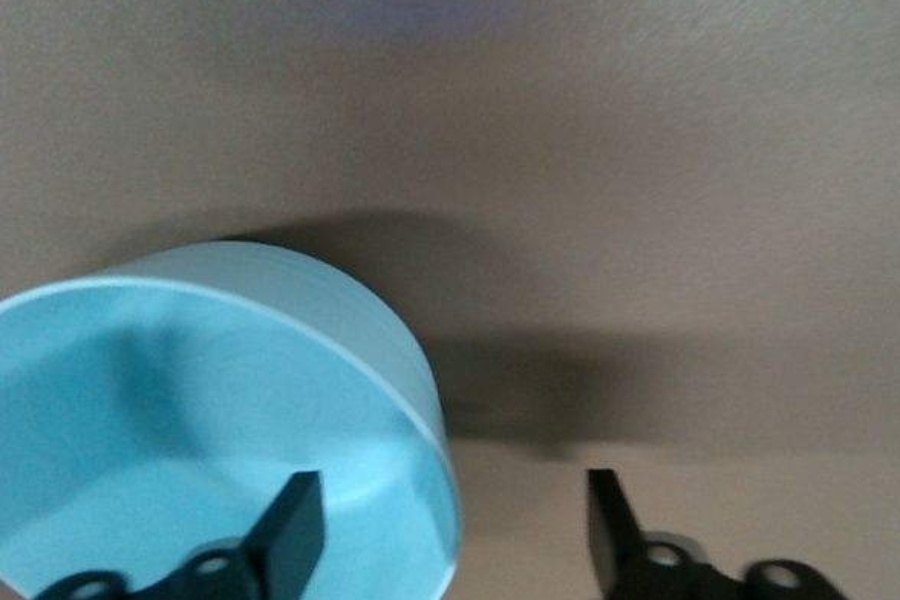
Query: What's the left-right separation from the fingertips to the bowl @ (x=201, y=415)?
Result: 78 millimetres to the left, approximately.
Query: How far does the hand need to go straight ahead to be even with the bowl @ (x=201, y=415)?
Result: I'd say 18 millimetres.
